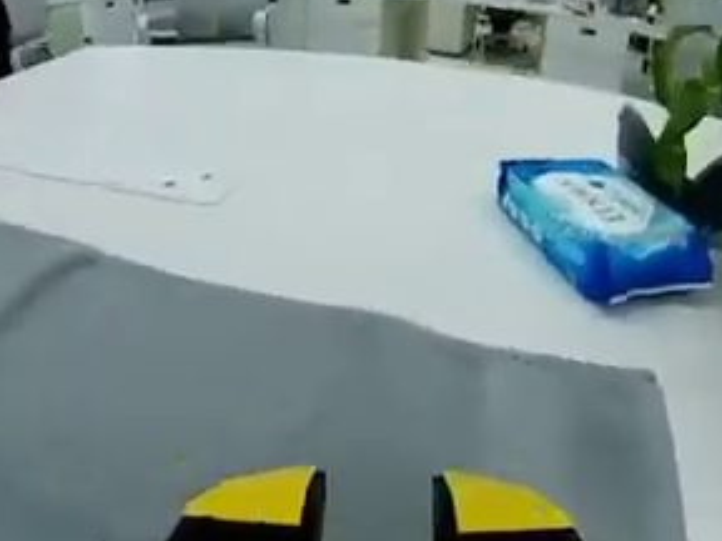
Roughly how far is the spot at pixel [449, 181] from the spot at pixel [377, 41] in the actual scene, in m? About 2.17 meters.
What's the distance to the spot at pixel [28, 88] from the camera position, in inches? Approximately 30 inches.
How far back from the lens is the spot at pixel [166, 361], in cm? Depth: 26 centimeters.
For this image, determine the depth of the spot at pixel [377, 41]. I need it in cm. 238 centimeters.
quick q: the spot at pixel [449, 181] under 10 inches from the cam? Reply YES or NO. NO
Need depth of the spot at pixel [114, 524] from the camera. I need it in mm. The spot at pixel [114, 524] sits about 181 millimeters away.
